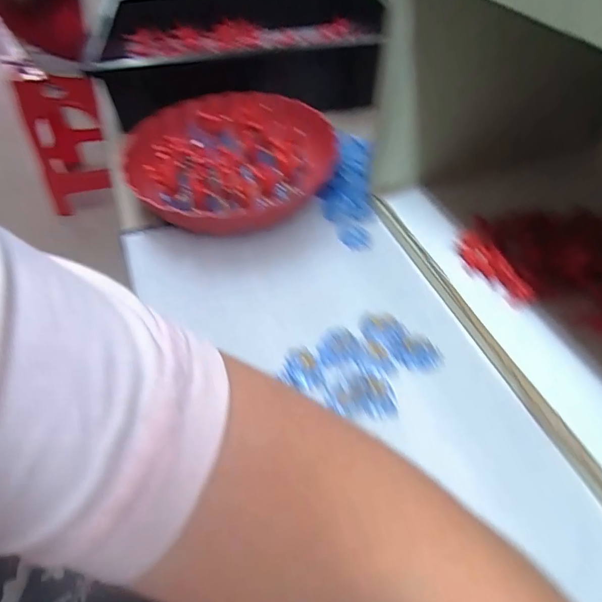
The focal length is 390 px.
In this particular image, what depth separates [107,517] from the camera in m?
0.09

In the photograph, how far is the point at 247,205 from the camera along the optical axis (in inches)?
17.33

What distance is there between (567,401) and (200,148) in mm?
443

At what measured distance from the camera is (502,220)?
16.63 inches

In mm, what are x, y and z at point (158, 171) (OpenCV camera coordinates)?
(-166, -147, 460)

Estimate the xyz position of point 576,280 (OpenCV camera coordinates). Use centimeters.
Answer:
(23.1, -1.6, 34.7)

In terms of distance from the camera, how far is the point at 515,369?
1.033ft

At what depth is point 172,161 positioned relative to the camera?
1.483 ft

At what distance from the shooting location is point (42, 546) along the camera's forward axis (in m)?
0.09

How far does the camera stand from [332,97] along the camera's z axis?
0.62 meters

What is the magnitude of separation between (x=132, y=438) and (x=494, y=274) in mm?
355

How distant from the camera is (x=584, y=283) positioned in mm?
345

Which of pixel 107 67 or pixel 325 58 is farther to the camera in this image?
pixel 325 58

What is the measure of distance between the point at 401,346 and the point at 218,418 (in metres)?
0.27

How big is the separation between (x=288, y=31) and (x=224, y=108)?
0.31 metres

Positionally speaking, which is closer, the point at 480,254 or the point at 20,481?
the point at 20,481

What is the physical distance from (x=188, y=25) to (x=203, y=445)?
788 mm

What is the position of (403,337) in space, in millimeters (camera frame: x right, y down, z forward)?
(90, 34, 354)

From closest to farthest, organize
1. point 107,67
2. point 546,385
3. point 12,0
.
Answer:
point 546,385, point 107,67, point 12,0

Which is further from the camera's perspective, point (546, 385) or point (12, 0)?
point (12, 0)

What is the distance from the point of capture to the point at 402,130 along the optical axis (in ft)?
1.37

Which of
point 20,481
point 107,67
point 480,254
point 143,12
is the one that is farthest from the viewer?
point 143,12

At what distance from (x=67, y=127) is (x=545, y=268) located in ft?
6.71
